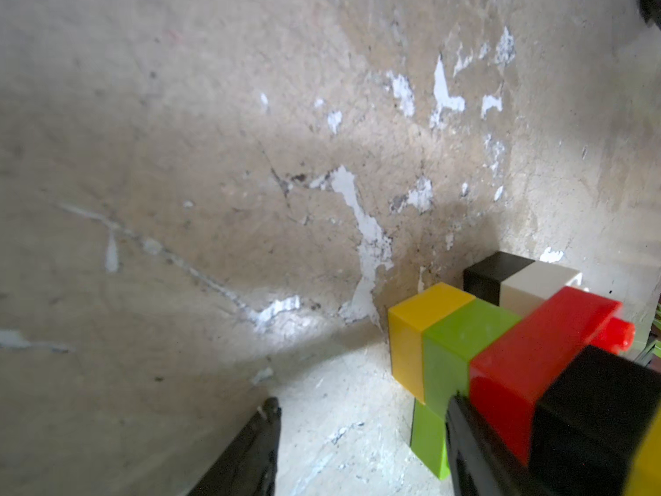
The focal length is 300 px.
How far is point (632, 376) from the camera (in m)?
0.077
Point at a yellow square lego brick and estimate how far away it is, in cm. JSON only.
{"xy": [415, 313], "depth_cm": 11.3}
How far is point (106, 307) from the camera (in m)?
0.066
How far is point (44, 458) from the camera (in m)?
0.065
